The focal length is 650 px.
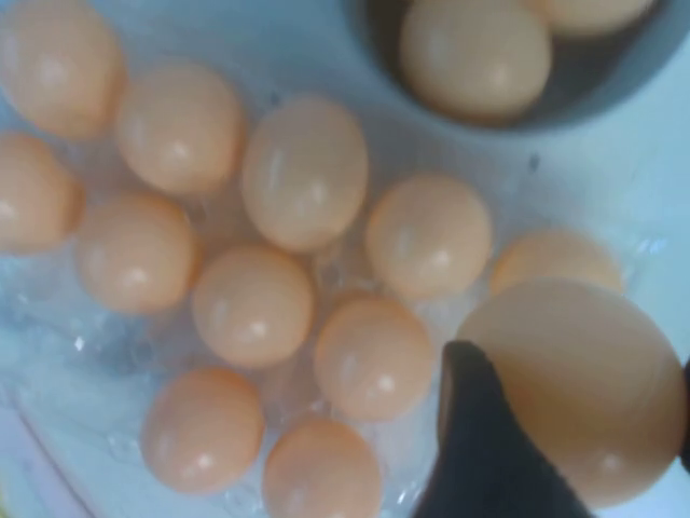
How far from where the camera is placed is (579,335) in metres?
0.12

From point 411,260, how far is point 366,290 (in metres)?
0.03

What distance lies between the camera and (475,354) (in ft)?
0.36

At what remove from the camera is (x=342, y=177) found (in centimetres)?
21.2

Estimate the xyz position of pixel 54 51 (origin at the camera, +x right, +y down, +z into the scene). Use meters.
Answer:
(-0.094, -0.072, 0.220)

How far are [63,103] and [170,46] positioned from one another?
0.05 m

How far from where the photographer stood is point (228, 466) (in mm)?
226

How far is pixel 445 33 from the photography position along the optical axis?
21.0cm

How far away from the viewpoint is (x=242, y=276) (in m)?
0.22

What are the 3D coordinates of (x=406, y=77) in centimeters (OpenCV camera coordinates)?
(2.5, -6.7, 23.0)

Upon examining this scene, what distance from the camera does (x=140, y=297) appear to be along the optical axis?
22.7cm

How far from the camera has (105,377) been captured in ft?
0.88

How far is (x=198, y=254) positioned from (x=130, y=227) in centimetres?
2.7

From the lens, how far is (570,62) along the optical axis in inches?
8.83

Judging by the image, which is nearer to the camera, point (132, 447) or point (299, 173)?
point (299, 173)

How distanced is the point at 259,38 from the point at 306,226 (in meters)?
0.08

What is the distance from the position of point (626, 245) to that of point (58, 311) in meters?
0.22

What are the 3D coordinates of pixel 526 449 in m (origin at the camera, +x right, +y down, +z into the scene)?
(0.023, 0.022, 0.079)

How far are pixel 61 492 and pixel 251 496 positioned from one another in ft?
0.27
